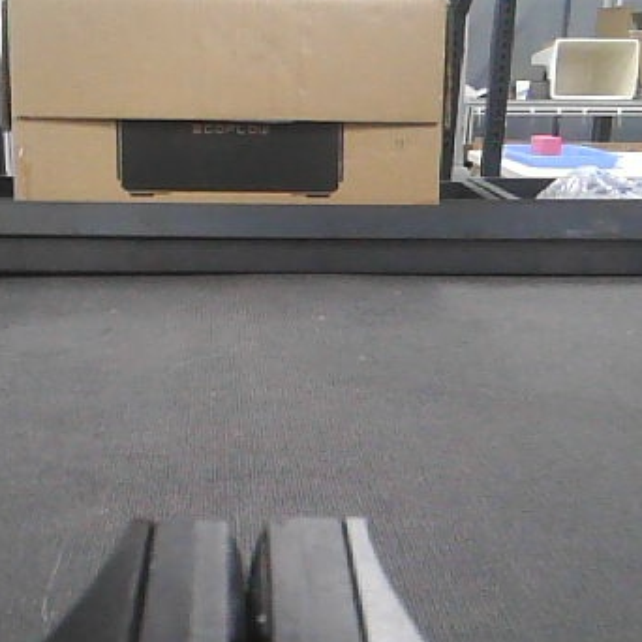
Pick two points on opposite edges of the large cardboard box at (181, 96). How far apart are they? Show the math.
True size ≈ 43.3 cm
Edges: (11, 95), (442, 100)
Size in pixels = √((442 - 11)² + (100 - 95)²) = 431 px
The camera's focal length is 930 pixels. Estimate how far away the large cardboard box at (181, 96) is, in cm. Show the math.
Distance from the camera = focal length × true size / size in pixels = 930 × 43.3 / 431 = 93.4 cm
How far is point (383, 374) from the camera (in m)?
0.68
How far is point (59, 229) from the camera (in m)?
0.94
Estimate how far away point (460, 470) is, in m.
0.53
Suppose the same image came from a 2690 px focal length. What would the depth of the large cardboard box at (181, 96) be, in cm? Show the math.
Distance from the camera = focal length × true size / size in pixels = 2690 × 43.3 / 431 = 270.2 cm
